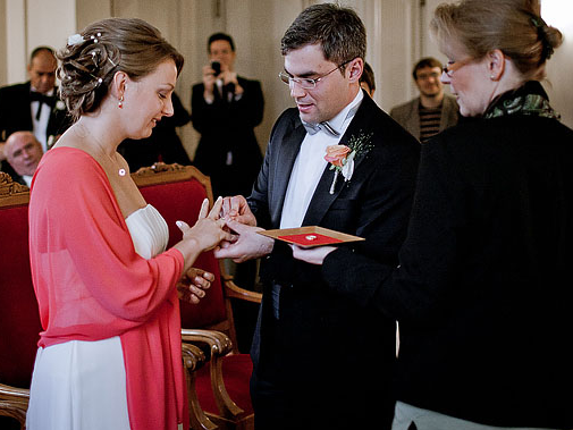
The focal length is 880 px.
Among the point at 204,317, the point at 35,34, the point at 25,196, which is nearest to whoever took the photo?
the point at 25,196

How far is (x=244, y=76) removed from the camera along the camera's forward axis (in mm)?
7738

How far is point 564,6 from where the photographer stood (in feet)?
21.2

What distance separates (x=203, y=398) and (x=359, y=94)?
1.23 metres

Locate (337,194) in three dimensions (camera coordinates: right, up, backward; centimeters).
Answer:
(13, 5, -227)

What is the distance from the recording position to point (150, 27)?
76.3 inches

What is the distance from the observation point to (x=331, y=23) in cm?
224

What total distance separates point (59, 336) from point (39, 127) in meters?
4.14

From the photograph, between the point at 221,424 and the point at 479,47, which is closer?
the point at 479,47

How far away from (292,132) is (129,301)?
0.90m

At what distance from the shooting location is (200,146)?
615 centimetres

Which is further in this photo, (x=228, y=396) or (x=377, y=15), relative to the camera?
(x=377, y=15)

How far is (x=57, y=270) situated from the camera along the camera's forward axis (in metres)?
1.76

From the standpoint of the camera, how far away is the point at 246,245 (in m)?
2.21

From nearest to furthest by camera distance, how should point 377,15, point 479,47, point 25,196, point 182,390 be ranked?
point 479,47 → point 182,390 → point 25,196 → point 377,15

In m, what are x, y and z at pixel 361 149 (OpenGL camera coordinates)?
(0.19, 0.17, -2.28)

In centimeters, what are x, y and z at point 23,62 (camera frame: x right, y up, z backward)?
(-195, 113, -638)

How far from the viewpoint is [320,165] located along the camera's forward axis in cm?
237

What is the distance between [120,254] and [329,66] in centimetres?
82

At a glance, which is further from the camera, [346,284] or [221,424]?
[221,424]

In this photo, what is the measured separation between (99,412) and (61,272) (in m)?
0.32

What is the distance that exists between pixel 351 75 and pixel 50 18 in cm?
465

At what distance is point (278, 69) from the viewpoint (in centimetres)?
759
